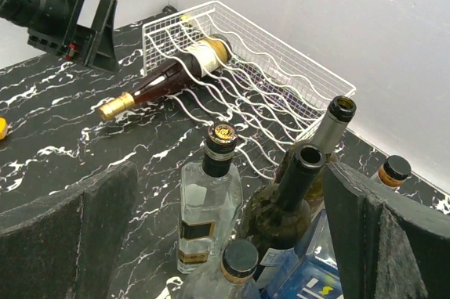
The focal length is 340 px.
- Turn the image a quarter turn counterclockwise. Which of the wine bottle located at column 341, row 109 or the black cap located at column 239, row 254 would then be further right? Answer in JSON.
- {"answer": "the black cap"}
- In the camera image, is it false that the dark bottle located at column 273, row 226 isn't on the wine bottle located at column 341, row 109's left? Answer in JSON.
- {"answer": "yes"}
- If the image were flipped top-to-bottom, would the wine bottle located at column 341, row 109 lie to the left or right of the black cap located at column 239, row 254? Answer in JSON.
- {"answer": "right"}
